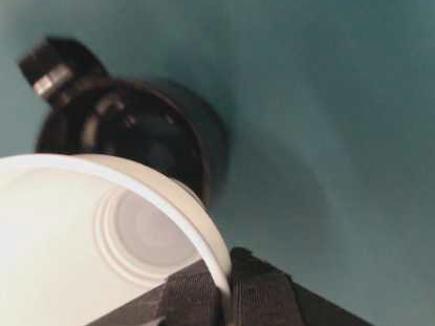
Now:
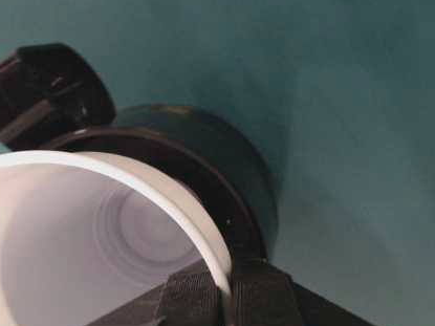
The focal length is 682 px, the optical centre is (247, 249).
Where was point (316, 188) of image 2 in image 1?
[259, 136]
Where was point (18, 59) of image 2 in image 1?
[48, 43]
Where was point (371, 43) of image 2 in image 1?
[286, 31]
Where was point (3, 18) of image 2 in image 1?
[40, 36]
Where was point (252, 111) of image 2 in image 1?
[210, 85]
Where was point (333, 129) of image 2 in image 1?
[267, 93]
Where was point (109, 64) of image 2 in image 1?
[111, 61]
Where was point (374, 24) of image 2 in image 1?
[286, 18]
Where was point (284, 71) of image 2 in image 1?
[229, 56]
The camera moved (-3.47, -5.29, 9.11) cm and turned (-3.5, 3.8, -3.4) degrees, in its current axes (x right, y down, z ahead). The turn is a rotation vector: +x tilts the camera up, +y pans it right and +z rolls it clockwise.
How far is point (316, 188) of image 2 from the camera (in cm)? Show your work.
In image 1: (259, 136)
Lens distortion: small
Corrected for the turn = (259, 136) rotated by (3.5, -3.8, 3.4) degrees = (222, 92)
Disparity in y = 92 - 188 = -96 px
Pixels from centre = 92 - 249 = -157 px
Depth = (focal length * move down - pixels from centre * move ahead) / disparity = (682 * (-5.29) - (-157) * 9.11) / (-96) = (-3607.78 - (-1430.27)) / (-96) = -2177.51 / (-96) = 22.7 cm
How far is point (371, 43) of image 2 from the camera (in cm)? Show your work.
In image 1: (286, 31)
Lens distortion: small
Corrected for the turn = (286, 31) rotated by (3.5, -3.8, 3.4) degrees = (255, -14)
Disparity in x = 255 - 371 = -116 px
Pixels from centre = 255 - 247 = 8 px
Depth = (focal length * move right - pixels from centre * move ahead) / disparity = (682 * (-3.47) - 8 * 9.11) / (-116) = (-2366.54 - 72.88) / (-116) = -2439.42 / (-116) = 21.0 cm
